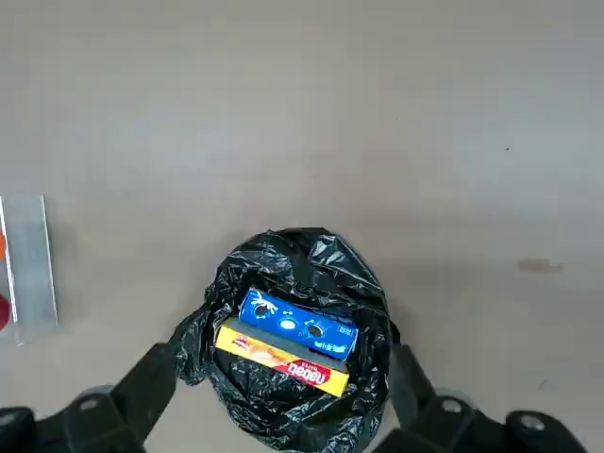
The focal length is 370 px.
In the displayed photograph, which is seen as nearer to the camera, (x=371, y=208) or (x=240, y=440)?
(x=371, y=208)

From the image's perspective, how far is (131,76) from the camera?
0.572 metres

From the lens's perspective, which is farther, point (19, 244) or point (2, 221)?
point (19, 244)

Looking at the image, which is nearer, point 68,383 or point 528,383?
point 528,383

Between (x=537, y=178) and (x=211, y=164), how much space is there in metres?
0.511

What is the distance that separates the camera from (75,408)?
3.78 inches

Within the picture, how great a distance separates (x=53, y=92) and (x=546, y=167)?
0.787 m

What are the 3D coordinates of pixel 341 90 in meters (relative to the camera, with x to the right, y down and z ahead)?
(0.057, -0.217, 0.559)

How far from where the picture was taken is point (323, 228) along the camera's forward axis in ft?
1.923

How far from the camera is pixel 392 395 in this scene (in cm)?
13.5

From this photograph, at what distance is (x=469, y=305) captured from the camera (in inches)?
23.56

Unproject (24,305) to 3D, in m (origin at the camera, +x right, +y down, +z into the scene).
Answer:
(-0.481, 0.127, 0.624)

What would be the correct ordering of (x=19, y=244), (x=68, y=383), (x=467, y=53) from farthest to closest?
(x=68, y=383) > (x=19, y=244) > (x=467, y=53)

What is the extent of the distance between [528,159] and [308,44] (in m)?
0.382

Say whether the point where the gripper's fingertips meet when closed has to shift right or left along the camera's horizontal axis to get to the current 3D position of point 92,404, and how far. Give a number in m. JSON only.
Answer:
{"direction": "left", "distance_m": 0.048}

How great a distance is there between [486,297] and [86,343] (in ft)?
2.260

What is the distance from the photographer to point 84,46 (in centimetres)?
56.9

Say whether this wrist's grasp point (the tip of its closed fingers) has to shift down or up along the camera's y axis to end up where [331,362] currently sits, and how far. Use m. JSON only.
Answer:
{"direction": "down", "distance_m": 0.144}

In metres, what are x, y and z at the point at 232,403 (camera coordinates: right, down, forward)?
(-0.122, 0.295, 0.625)

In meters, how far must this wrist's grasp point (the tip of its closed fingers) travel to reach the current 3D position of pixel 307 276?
0.341

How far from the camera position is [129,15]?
0.560m

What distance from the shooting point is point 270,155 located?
0.578 metres

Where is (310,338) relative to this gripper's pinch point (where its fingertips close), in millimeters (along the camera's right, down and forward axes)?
(18, 110, 397)

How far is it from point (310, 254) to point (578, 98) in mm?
465

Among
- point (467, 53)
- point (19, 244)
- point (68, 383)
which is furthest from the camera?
point (68, 383)

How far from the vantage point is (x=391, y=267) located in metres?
0.595

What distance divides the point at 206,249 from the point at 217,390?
0.812 feet
